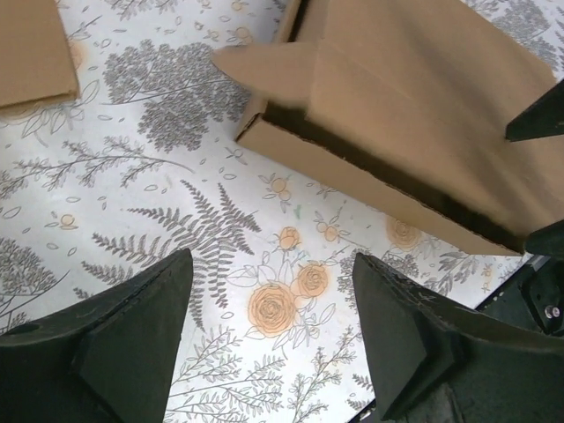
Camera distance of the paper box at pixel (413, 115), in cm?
21.3
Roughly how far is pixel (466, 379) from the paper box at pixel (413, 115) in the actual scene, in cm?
17.7
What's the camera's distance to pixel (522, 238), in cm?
23.3
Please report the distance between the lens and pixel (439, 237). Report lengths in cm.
36.0
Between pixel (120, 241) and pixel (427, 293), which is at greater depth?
pixel (120, 241)
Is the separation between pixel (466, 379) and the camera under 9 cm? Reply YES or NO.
YES
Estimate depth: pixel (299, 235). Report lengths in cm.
31.1
